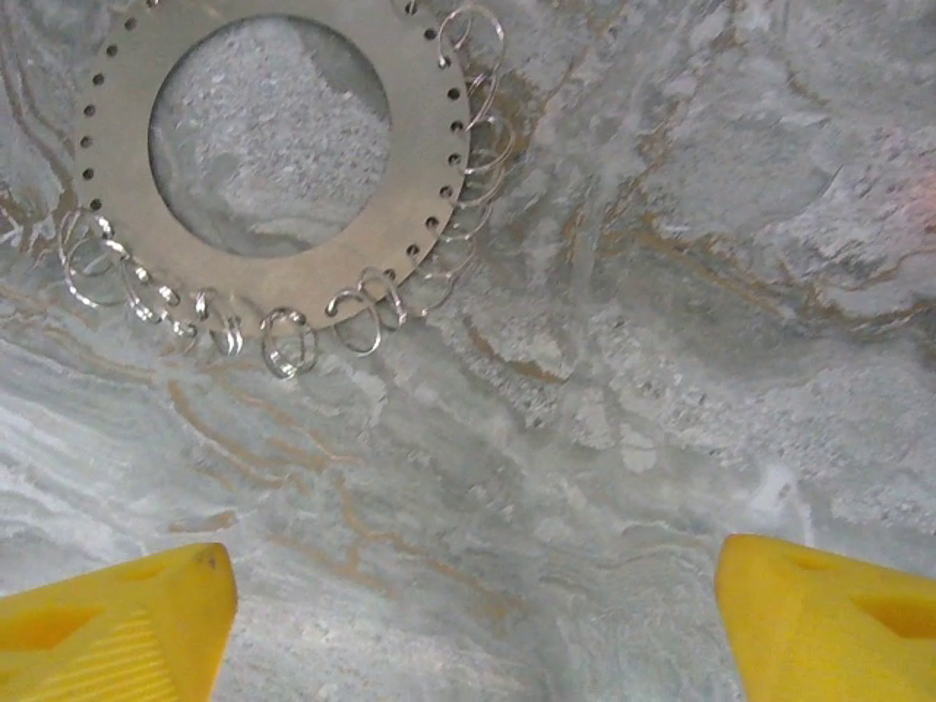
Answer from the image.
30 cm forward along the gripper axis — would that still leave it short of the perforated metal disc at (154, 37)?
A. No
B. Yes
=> A
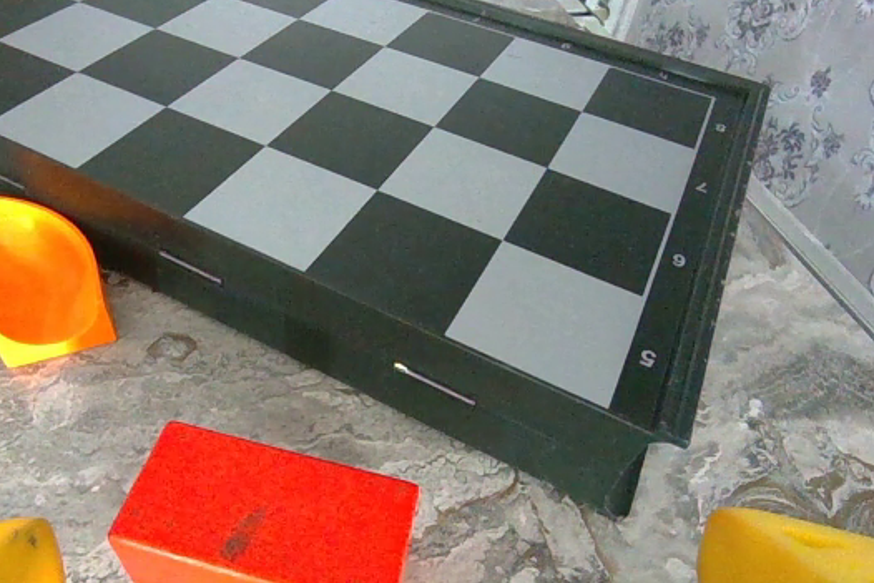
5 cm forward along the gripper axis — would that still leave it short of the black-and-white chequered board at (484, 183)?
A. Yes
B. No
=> A
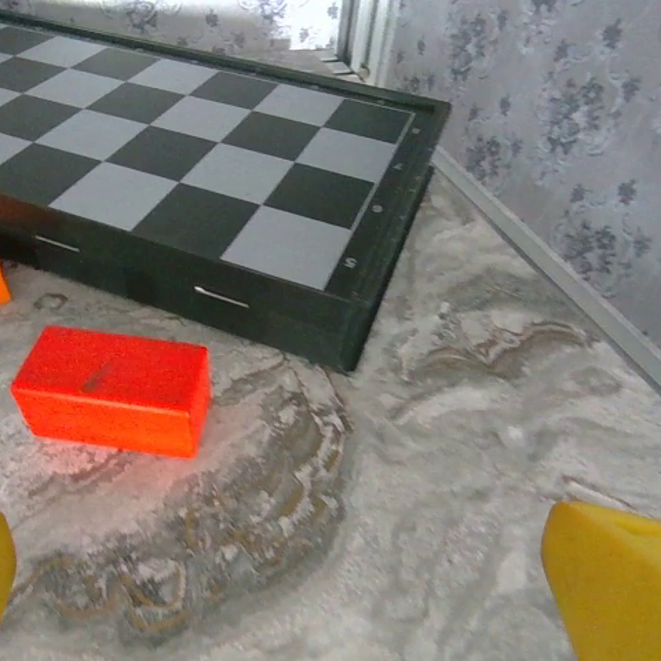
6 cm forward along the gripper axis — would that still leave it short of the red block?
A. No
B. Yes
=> B
